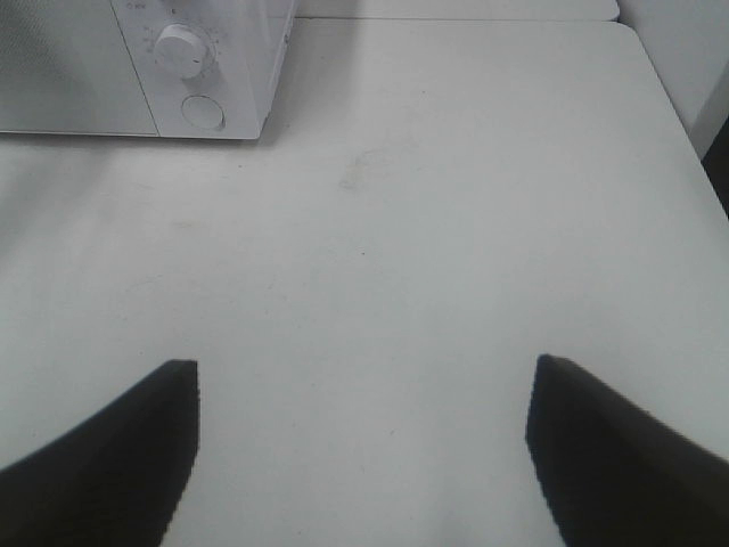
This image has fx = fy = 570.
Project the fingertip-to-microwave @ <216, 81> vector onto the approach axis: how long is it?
About 38.9 centimetres
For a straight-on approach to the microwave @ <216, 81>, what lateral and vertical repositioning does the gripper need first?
11.3 centimetres left; 3.5 centimetres up
